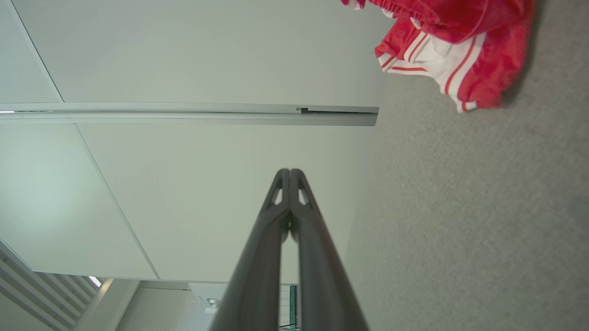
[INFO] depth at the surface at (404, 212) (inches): 10.8
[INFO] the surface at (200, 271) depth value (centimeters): 124.8
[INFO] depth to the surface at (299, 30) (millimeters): 580
